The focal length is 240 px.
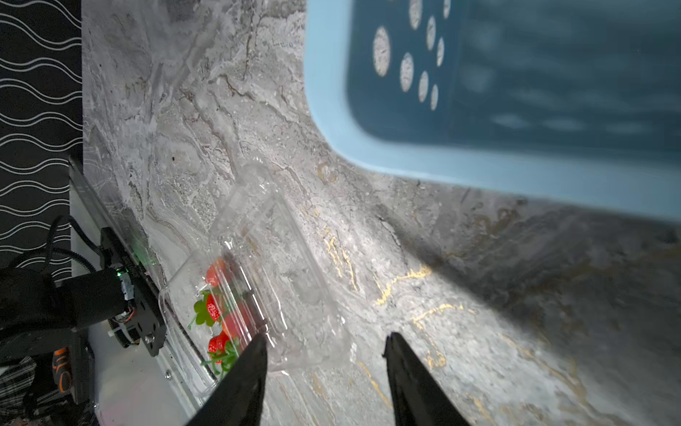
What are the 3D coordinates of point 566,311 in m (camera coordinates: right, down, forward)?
(0.090, 0.037, 0.102)

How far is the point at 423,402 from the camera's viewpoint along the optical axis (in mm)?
64

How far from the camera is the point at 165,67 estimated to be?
231 millimetres

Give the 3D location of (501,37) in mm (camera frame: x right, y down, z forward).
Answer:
(64, -66, 100)

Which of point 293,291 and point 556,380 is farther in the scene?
point 293,291

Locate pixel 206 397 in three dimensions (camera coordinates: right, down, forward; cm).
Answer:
(-15.3, 19.5, 27.3)

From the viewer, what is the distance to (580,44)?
0.090m

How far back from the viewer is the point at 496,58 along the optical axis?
102 mm

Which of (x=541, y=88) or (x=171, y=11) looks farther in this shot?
(x=171, y=11)

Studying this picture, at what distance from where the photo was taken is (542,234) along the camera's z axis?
103mm

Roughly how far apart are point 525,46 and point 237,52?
0.577ft

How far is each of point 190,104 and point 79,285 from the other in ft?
0.903

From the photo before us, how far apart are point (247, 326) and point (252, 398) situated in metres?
0.136

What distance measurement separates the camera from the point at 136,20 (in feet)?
0.815

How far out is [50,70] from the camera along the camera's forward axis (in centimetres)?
36.7

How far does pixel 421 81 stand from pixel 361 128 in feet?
0.153

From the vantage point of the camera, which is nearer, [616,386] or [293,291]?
[616,386]

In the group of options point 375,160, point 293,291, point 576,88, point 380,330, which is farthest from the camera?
point 293,291

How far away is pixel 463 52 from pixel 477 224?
0.230ft

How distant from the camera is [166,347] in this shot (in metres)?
0.313

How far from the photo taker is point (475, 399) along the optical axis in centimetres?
12.4

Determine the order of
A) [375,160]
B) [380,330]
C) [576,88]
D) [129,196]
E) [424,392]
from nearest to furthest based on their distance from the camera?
1. [375,160]
2. [424,392]
3. [576,88]
4. [380,330]
5. [129,196]

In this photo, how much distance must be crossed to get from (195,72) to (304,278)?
0.190m
